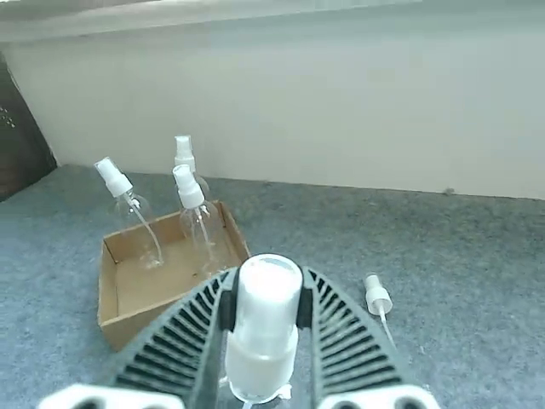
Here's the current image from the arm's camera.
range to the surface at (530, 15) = 37 cm.
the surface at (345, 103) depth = 49 cm.
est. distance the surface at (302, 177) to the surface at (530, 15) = 33 cm.
